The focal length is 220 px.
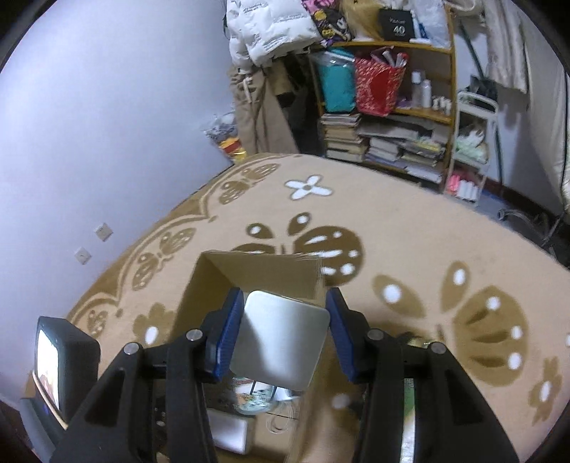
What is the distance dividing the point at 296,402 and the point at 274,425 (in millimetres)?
43

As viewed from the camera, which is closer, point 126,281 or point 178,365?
point 178,365

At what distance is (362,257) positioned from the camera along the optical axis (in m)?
0.318

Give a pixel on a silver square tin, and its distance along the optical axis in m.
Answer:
(281, 342), 0.100 m

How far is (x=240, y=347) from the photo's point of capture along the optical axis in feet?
0.327

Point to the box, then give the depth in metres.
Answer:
(257, 267), 0.249 metres

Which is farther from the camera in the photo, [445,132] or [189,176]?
[189,176]

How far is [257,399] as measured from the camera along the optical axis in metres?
0.197

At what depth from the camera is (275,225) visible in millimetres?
398

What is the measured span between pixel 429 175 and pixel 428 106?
346 millimetres

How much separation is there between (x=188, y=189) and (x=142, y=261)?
911 millimetres

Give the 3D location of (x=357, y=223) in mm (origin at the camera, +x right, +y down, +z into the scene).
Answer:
(126, -22, 364)

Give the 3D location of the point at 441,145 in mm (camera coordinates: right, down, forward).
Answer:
(747, -434, 775)

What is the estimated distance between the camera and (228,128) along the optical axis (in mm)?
1126

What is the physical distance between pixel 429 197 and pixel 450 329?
273mm

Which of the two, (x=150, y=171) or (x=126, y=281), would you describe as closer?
(x=126, y=281)

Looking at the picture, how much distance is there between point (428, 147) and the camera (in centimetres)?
80.0

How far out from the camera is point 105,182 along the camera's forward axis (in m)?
0.855

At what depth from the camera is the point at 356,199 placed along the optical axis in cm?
40.7
